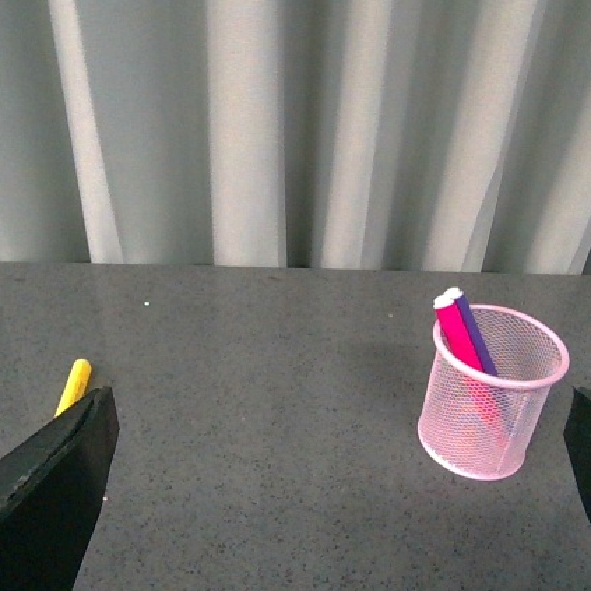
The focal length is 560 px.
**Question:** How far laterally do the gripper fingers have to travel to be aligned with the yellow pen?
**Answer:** 18.2 cm to the left

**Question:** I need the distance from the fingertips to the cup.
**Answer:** 28.4 cm

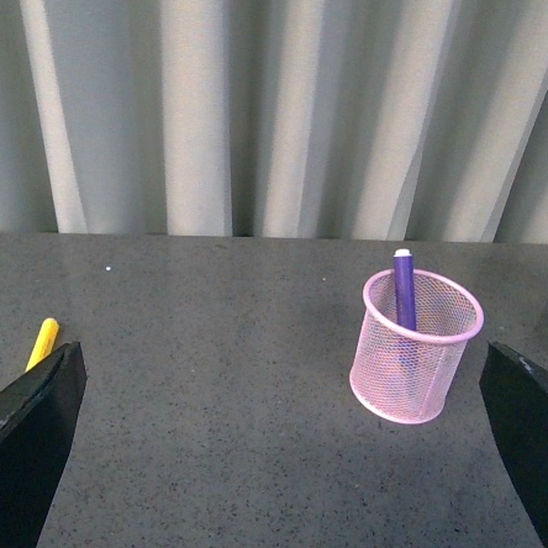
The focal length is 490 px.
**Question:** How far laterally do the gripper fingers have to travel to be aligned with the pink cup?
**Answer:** 12.5 cm to the right

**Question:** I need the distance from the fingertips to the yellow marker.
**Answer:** 40.2 cm

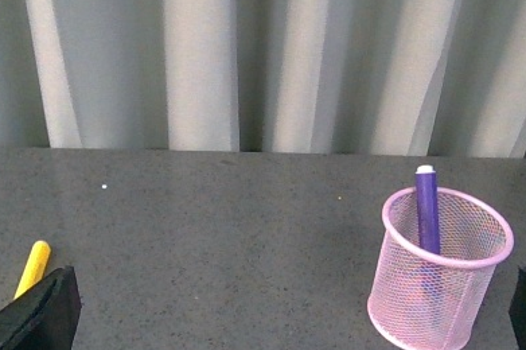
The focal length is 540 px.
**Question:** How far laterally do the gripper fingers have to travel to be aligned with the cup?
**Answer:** 12.7 cm to the right

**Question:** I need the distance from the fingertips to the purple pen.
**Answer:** 32.7 cm

